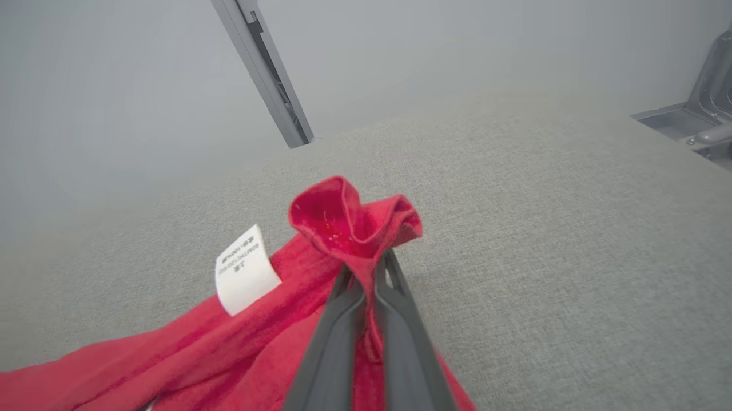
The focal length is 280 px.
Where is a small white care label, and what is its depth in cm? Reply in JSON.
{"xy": [247, 278], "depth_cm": 11.1}
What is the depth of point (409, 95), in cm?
62.2
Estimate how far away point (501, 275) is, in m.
0.163
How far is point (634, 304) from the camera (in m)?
0.134
